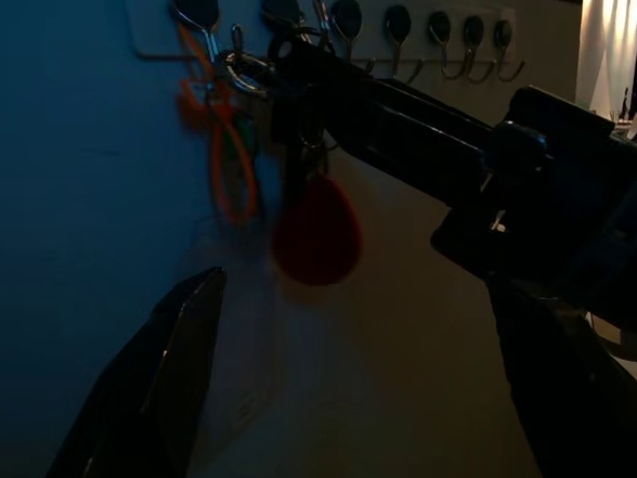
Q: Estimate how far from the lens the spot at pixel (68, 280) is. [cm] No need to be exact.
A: 14 centimeters
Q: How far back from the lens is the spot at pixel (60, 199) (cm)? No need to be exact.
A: 14 centimeters
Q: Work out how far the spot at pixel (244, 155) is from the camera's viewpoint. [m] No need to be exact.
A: 0.17 meters
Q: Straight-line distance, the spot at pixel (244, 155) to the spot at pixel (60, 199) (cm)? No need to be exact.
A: 7 centimeters
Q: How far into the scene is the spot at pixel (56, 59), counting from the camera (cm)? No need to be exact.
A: 13 centimeters
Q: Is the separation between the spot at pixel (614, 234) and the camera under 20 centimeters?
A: yes
